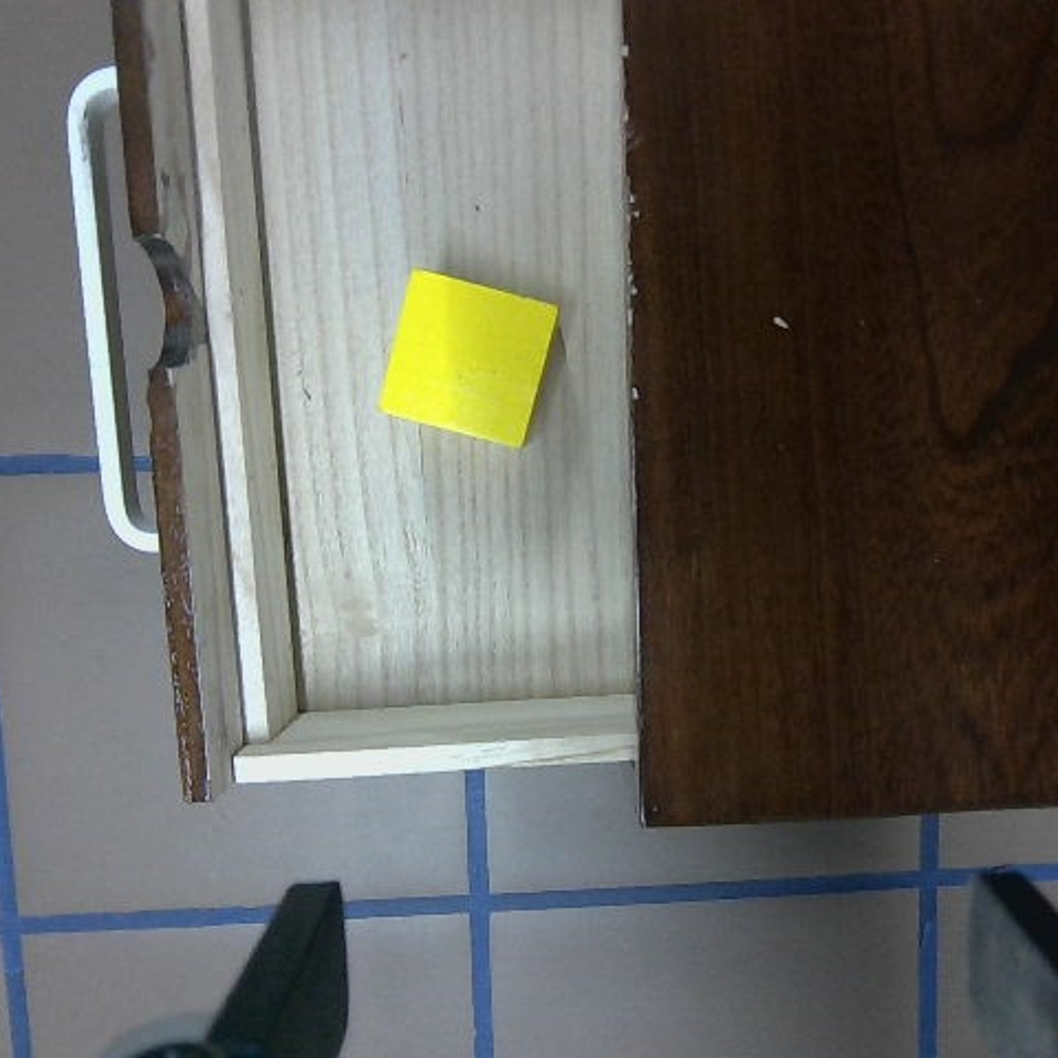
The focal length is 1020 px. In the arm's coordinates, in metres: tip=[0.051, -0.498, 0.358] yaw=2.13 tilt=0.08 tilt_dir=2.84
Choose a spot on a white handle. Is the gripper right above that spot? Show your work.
White handle: pixel (95, 93)
Going straight down, the gripper lands at: (570, 640)
Error right in the picture ≈ -0.159 m
Error up in the picture ≈ 0.198 m
Picture right, in the arm's axes = (cos(yaw), sin(yaw)) = (cos(2.13), sin(2.13)) = (-0.531, 0.848)
Picture up, in the arm's axes = (-sin(yaw), cos(yaw)) = (-0.848, -0.531)
Move = error right * picture right + error up * picture up = -0.159 * (-0.531, 0.848) + 0.198 * (-0.848, -0.531) = (-0.083, -0.240) m
Target = tip + move = (0.051, -0.498) + (-0.083, -0.240) = (-0.032, -0.738) m
Distance to move = sqrt((-0.083)^2 + (-0.240)^2) = 0.254 m
Lined up (within 0.02 m)? 0.254 >= 0.02, so no
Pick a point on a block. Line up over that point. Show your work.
Block: pixel (468, 358)
Going straight down, the gripper lands at: (570, 640)
Error right in the picture ≈ -0.035 m
Error up in the picture ≈ 0.106 m
Picture right, in the arm's axes = (cos(yaw), sin(yaw)) = (cos(2.13), sin(2.13)) = (-0.531, 0.848)
Picture up, in the arm's axes = (-sin(yaw), cos(yaw)) = (-0.848, -0.531)
Move = error right * picture right + error up * picture up = -0.035 * (-0.531, 0.848) + 0.106 * (-0.848, -0.531) = (-0.071, -0.086) m
Target = tip + move = (0.051, -0.498) + (-0.071, -0.086) = (-0.020, -0.584) m
Distance to move = sqrt((-0.071)^2 + (-0.086)^2) = 0.112 m
Already lined up (within 0.02 m)? 0.112 >= 0.02, so no
